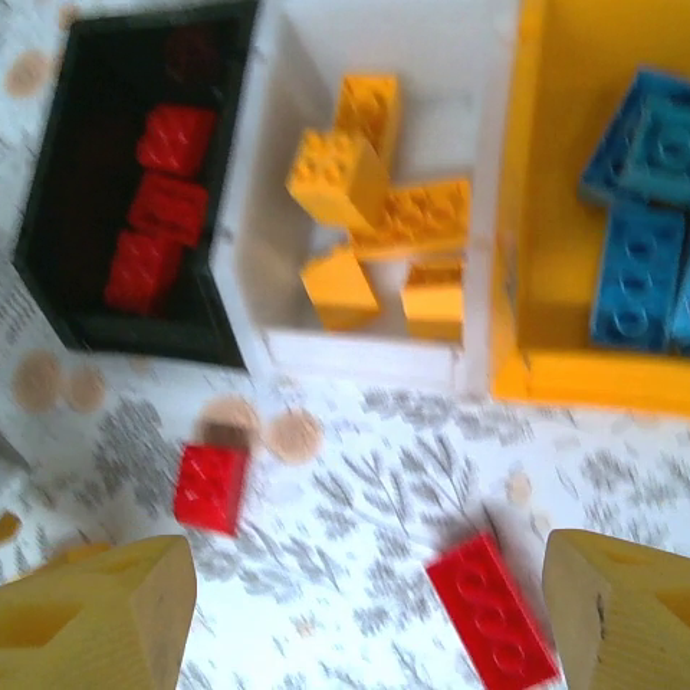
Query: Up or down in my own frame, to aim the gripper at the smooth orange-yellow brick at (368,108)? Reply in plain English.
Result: For pointing at the smooth orange-yellow brick at (368,108), the required vertical shift in the gripper's own frame is up.
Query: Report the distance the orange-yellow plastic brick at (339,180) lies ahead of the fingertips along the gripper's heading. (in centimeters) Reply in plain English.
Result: For the fingertips to be even with the orange-yellow plastic brick at (339,180), the arm must advance 19.0cm.
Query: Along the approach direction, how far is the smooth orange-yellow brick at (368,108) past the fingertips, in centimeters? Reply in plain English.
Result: Projected onto the approach axis, the distance from the fingertips to the smooth orange-yellow brick at (368,108) comes to 25.7cm.
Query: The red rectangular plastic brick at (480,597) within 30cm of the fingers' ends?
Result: yes
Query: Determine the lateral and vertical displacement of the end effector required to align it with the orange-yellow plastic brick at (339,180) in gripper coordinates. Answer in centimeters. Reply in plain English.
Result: The in-plane displacement from the gripper axis to the orange-yellow plastic brick at (339,180) amounts to 1.0cm to the left and 3.2cm up.
